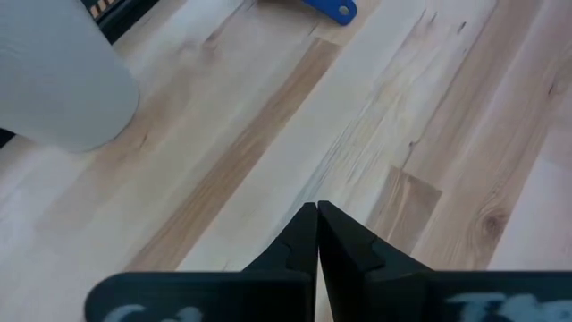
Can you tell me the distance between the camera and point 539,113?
22.0cm

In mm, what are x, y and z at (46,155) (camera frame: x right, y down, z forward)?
(-228, -9, 270)

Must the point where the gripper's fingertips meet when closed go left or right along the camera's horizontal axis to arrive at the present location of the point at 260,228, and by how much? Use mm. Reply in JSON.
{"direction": "left", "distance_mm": 31}

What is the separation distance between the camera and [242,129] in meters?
0.251

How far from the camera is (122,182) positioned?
0.811ft

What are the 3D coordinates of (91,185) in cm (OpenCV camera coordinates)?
(-17.2, 1.9, 25.0)

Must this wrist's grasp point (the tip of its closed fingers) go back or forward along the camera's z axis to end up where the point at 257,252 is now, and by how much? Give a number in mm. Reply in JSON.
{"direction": "forward", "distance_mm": 100}

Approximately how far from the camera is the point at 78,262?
8.84 inches

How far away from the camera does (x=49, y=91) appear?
0.658 ft

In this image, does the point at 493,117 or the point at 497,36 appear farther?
the point at 497,36

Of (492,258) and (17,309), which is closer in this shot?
(492,258)

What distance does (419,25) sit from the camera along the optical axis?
0.883 feet

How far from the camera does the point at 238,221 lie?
0.220 meters

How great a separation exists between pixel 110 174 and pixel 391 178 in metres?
0.236

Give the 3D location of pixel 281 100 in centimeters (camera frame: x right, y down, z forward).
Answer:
(-0.6, -5.7, 25.7)

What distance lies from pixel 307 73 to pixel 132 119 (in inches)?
6.70

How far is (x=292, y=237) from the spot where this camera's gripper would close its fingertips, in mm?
36

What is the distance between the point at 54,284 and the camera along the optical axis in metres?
0.220

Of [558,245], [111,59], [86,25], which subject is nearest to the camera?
[558,245]

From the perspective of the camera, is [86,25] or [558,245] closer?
[558,245]

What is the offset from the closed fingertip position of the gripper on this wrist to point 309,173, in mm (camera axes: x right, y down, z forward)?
(6, -12, 117)

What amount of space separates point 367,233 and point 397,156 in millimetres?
160

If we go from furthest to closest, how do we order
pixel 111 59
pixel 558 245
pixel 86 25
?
pixel 111 59 > pixel 86 25 > pixel 558 245

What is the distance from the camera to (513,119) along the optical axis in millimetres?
221

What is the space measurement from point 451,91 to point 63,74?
29.5 centimetres

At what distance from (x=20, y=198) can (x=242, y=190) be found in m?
0.205

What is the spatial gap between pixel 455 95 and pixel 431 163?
66mm
